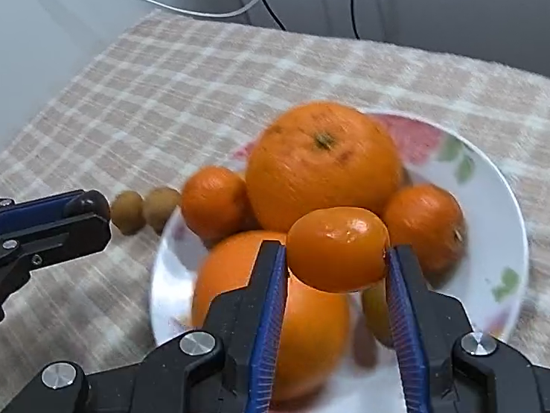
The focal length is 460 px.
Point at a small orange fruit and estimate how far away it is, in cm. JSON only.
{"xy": [334, 247], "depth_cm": 11.9}
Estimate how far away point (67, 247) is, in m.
0.17
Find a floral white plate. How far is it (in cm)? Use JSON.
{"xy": [359, 408], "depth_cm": 15.8}
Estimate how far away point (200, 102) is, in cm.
36.0
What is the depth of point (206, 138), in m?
0.33
